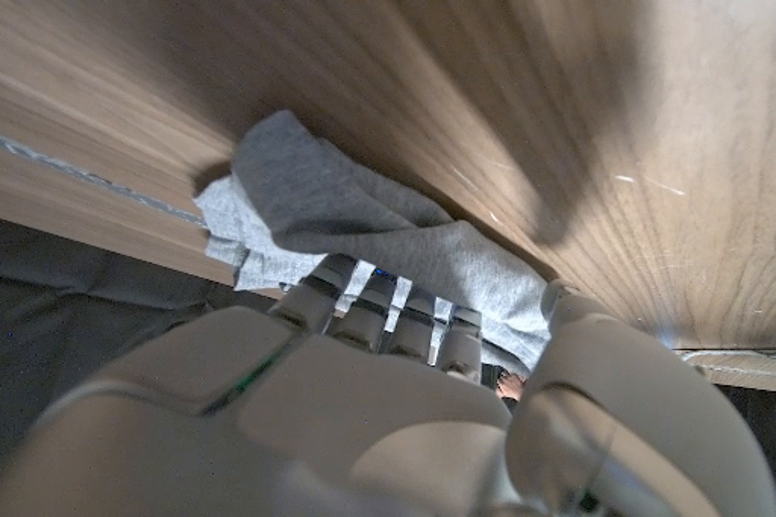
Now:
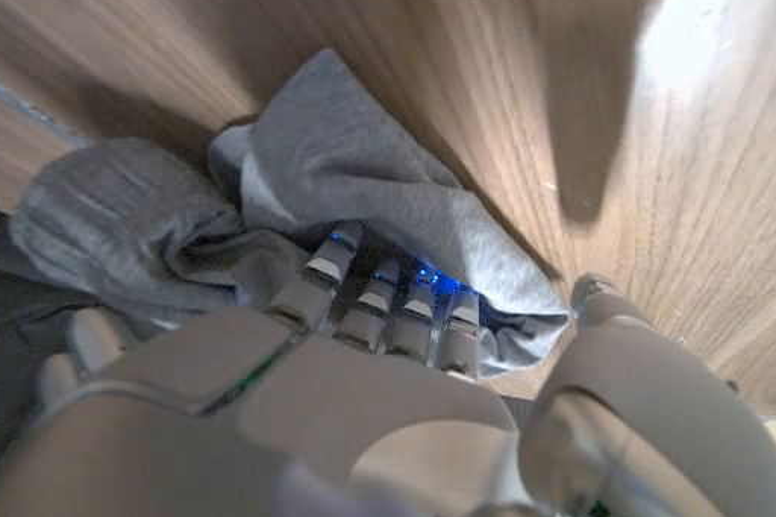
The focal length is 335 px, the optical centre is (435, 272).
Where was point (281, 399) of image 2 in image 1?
on the gripper
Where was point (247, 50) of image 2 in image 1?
[234, 89]
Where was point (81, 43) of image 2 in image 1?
[96, 113]
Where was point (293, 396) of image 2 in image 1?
on the gripper
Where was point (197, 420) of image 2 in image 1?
on the gripper
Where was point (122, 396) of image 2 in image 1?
on the gripper
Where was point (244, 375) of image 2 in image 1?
on the gripper
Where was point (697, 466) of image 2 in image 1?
on the gripper
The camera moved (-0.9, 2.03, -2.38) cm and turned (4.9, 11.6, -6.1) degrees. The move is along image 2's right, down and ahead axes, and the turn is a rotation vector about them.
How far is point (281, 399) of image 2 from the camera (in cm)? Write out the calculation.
In image 1: it moves with the camera, so can't triangulate
Depth ≈ 6.0 cm
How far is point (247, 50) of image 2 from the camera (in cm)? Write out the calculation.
In image 1: (234, 89)
Lens distortion: small, but non-square pixels can throw off triangulation
Depth ≈ 11.1 cm
